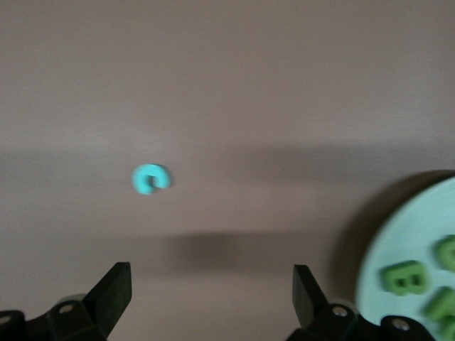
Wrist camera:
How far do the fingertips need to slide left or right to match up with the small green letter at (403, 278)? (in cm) right 14cm
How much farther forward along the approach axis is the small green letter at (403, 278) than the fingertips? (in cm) approximately 5cm
